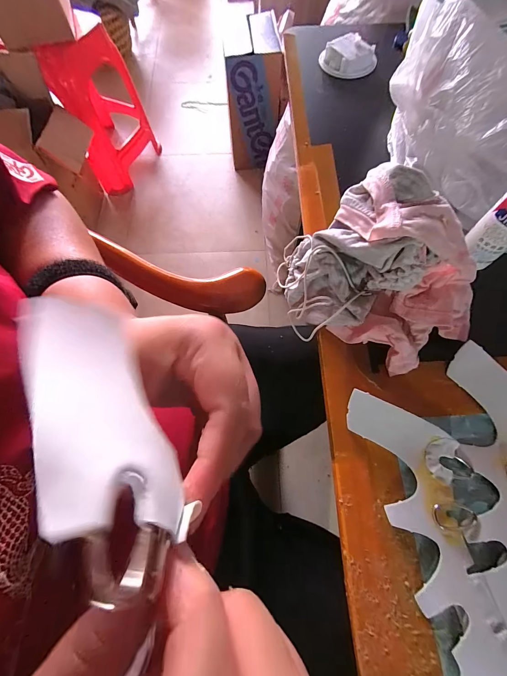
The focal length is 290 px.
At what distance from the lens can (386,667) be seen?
0.194 m

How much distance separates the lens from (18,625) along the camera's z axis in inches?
5.17

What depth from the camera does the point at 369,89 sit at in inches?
17.13

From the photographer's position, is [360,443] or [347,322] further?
[347,322]

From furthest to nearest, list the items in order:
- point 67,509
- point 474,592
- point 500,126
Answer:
1. point 500,126
2. point 474,592
3. point 67,509

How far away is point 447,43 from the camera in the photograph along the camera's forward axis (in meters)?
0.323

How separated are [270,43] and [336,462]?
4.853ft

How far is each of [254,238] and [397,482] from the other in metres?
1.115

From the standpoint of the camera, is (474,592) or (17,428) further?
(474,592)

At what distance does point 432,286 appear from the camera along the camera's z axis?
27.7 cm

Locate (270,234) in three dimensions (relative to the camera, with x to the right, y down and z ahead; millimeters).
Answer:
(61, -372, 1042)

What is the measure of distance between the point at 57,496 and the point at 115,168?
1440mm

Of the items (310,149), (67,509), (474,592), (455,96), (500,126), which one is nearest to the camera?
(67,509)

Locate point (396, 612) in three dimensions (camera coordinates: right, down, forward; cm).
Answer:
(10.0, 19.3, 20.5)

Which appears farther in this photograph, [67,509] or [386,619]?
[386,619]

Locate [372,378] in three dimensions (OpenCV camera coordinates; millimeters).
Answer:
(110, 37, 269)

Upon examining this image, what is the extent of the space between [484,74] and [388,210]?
0.205m

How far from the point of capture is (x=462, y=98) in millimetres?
305

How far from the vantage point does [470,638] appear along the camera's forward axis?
0.633ft

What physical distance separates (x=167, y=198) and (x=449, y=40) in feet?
4.178

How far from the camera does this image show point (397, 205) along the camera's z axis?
24.1 centimetres

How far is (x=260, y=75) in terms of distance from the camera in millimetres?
1051

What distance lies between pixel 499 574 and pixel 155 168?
1.702m
